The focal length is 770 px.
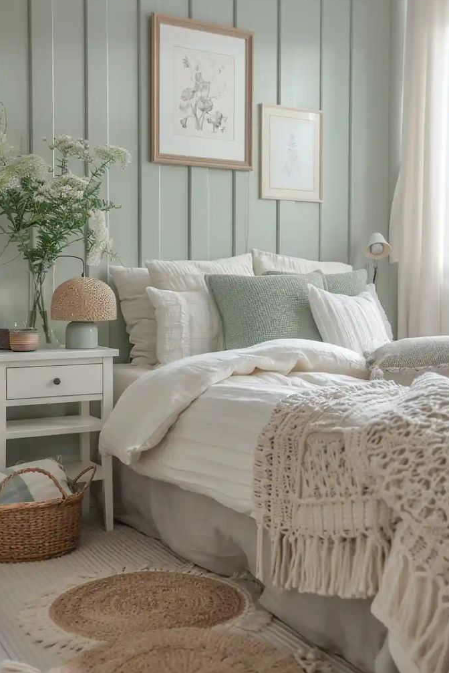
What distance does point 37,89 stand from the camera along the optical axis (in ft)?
10.3

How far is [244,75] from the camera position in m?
3.62

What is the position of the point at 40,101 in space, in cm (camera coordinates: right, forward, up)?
(-75, 314, 96)

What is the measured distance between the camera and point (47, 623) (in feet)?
6.56

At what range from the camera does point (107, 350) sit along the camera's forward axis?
113 inches

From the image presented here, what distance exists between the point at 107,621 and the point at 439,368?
4.19 feet

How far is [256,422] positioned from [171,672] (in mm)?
646

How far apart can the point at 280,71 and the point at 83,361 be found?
1.83 meters

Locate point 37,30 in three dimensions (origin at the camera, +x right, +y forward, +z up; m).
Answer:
(-0.76, 3.12, 1.24)

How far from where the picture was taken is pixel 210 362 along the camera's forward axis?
2.48m

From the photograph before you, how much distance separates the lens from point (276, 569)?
71.6 inches

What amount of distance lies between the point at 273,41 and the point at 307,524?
2691 mm

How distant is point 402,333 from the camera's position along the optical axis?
157 inches

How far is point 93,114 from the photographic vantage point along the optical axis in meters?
3.25

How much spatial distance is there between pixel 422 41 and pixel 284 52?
70 centimetres

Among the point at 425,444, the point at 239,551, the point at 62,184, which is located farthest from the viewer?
the point at 62,184

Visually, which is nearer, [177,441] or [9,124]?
[177,441]

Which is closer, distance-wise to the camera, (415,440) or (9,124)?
(415,440)

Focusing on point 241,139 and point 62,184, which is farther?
point 241,139

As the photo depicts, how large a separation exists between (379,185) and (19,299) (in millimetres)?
2019

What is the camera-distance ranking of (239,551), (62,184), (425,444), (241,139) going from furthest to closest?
1. (241,139)
2. (62,184)
3. (239,551)
4. (425,444)

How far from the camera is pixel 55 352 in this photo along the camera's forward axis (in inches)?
109

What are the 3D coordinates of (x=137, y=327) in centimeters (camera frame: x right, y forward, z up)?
(-36, 323, 4)
